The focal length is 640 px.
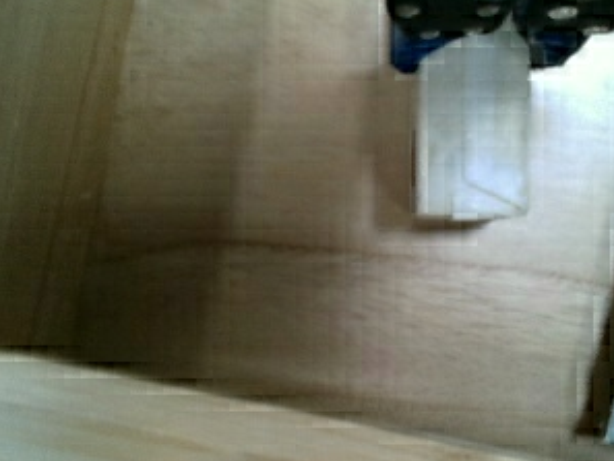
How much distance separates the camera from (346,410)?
21.4cm

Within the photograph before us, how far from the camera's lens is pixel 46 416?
0.116m

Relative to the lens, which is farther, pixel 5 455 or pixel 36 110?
pixel 36 110

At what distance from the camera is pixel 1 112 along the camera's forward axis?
5.92 inches

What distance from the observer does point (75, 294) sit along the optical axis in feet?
0.698

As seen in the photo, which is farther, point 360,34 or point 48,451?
point 360,34

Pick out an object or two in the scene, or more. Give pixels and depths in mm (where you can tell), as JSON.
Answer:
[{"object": "butter", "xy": [472, 137]}, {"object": "wooden drawer", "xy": [261, 189], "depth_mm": 213}]

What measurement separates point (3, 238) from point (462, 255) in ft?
0.441

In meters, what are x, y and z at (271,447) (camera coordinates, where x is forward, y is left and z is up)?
(0.113, 0.006, -0.038)

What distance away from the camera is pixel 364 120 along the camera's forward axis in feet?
0.688

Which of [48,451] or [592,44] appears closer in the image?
[48,451]

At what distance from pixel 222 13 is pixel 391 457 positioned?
0.510ft

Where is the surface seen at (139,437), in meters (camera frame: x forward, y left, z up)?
(0.115, 0.029, -0.036)

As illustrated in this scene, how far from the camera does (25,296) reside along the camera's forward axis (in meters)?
0.180

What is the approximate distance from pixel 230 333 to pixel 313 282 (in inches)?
1.28

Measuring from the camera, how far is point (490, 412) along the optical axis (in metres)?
0.209

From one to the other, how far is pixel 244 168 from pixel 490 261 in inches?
3.44

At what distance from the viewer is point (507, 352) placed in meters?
0.208
